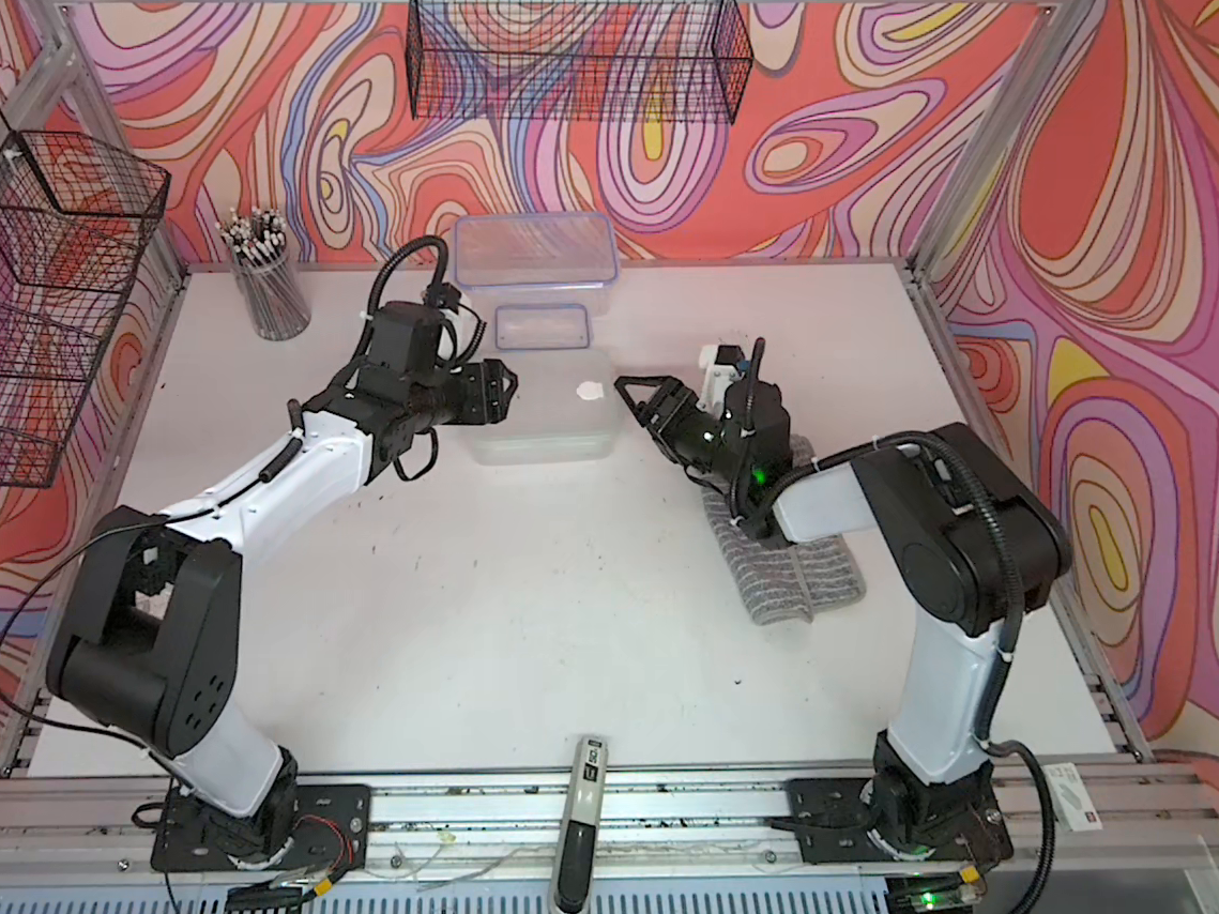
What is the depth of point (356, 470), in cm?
62.0
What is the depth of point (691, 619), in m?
0.877
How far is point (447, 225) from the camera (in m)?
1.181
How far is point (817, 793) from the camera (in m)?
0.767
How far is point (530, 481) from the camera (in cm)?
98.3
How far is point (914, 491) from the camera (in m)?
0.553
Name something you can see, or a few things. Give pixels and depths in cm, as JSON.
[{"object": "large clear box blue lid", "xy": [497, 258], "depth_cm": 124.9}, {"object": "mesh pen cup", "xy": [278, 306], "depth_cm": 109.3}]
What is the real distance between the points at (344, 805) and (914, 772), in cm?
51.1
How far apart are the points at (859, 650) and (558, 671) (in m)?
0.338
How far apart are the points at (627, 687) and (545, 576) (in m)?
0.148
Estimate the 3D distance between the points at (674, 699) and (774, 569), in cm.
18.9
